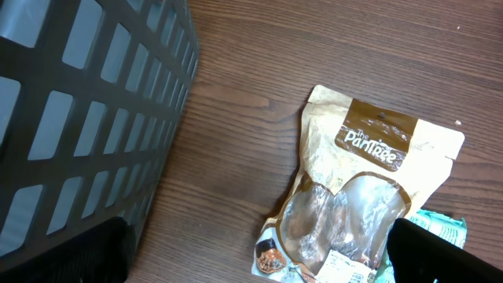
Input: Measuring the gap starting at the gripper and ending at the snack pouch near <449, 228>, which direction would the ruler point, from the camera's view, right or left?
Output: Right.
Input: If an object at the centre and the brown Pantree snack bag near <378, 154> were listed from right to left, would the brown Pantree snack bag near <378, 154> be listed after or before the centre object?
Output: Before.
